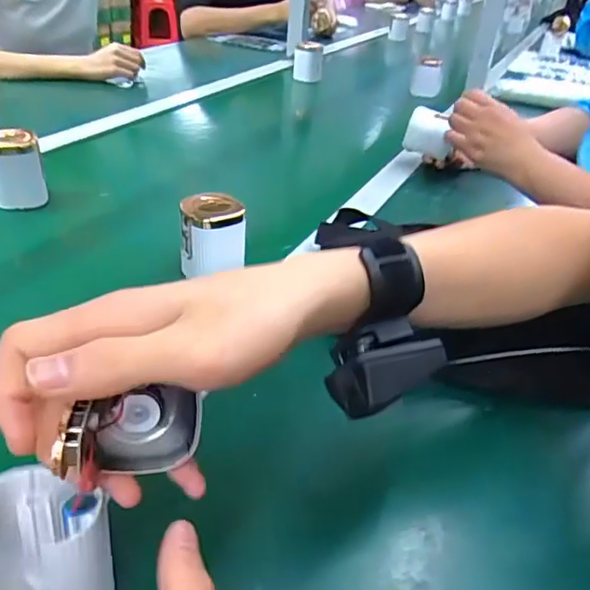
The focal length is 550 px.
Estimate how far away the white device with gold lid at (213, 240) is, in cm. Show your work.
Edge pixels: (212, 193), (212, 275)
Real span ~ 7.8 cm
Span in the image = 275 - 193 = 82 px
Distance from the camera = focal length * real span / span in the image = 550 * 7.8 / 82 = 52.3 cm
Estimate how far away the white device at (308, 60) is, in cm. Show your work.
Edge pixels: (308, 41), (308, 83)
Real span ~ 9.2 cm
Span in the image = 83 - 41 = 42 px
Distance from the camera = focal length * real span / span in the image = 550 * 9.2 / 42 = 120.5 cm
